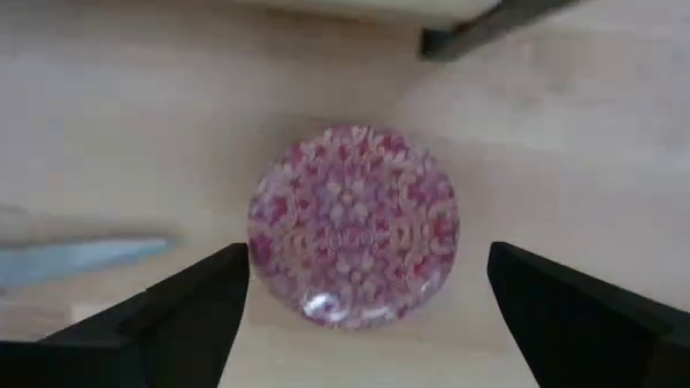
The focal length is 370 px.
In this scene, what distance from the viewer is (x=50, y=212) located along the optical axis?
0.142 m

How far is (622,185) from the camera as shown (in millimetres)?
144

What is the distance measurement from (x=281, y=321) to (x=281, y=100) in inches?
3.46

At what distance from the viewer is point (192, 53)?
0.131 meters

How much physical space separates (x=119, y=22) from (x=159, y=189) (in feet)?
0.198

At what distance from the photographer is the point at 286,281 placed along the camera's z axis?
3.66 inches

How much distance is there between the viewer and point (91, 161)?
0.454 feet

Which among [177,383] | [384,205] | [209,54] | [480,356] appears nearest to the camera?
[177,383]

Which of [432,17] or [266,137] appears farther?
[266,137]

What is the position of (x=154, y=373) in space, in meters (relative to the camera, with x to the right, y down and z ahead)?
(-0.031, 0.029, 0.060)

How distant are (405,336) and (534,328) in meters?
0.075

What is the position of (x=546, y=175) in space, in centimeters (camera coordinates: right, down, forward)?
(7.7, -0.7, 14.3)

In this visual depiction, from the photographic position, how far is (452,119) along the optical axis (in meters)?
0.138

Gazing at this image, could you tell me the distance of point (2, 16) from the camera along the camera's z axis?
0.128 metres

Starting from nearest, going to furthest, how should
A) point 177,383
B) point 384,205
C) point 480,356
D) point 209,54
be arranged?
point 177,383 → point 384,205 → point 209,54 → point 480,356

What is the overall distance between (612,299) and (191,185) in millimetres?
132

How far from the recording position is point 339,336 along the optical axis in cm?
15.4

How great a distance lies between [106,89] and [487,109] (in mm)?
139

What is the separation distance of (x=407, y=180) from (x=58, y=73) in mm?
132

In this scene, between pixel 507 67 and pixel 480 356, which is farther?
pixel 480 356

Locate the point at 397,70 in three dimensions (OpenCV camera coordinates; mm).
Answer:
(19, -44, 134)

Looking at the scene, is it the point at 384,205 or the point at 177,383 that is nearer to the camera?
the point at 177,383

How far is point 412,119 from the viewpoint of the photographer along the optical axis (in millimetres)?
137
